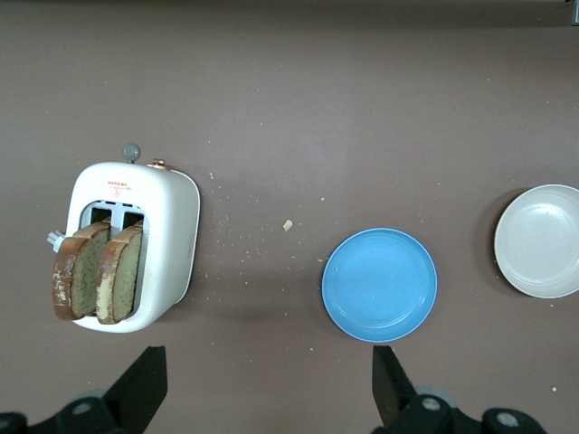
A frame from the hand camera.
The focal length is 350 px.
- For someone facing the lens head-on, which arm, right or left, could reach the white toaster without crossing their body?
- Right.
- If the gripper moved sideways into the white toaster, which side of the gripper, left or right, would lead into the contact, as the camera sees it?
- Left.
